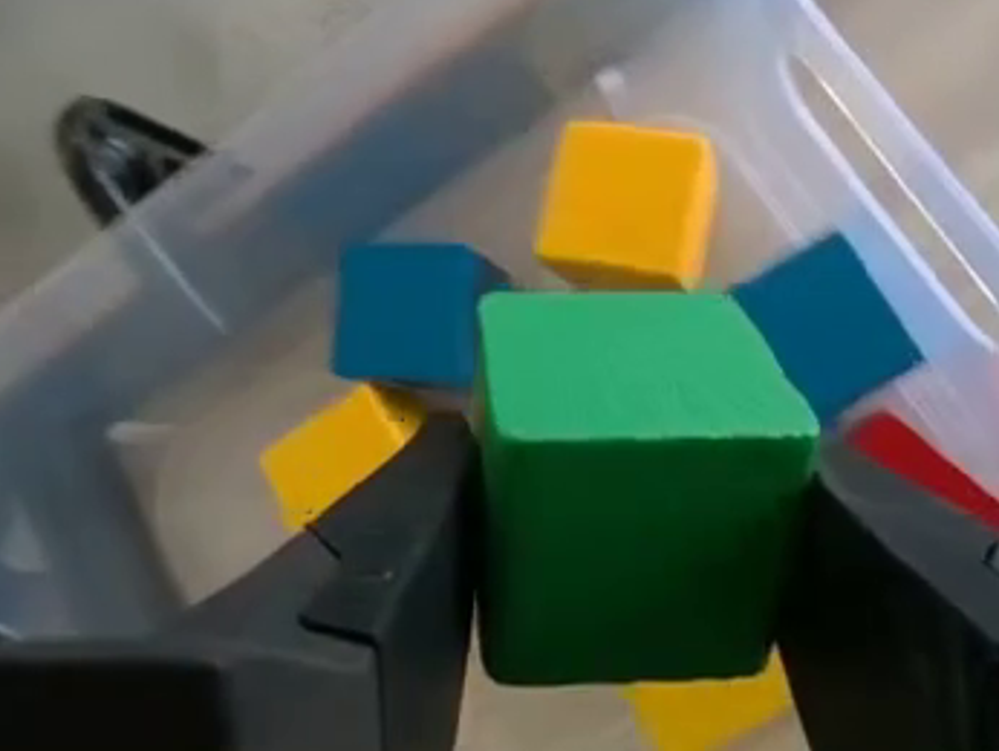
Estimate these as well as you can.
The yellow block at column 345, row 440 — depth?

198 mm.

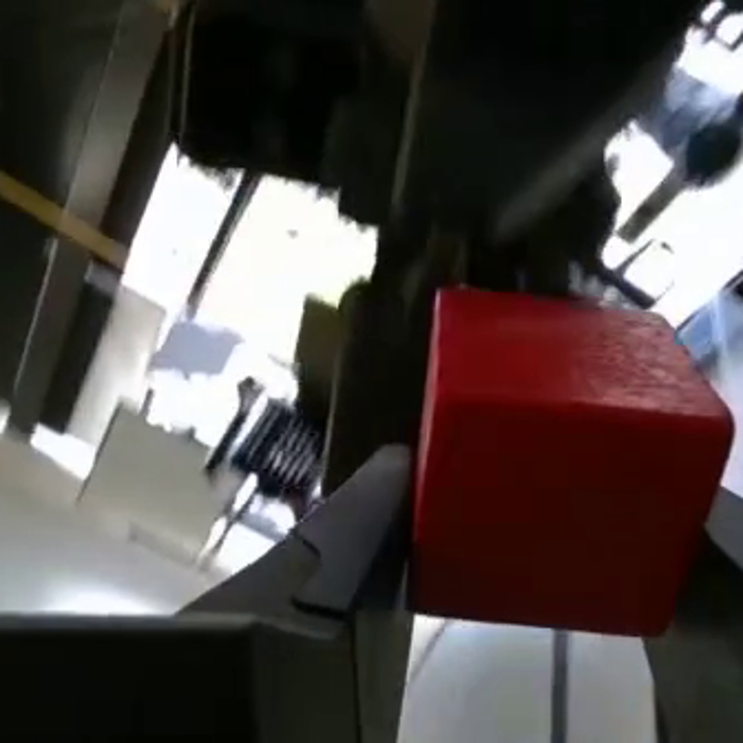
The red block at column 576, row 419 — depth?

65 mm.

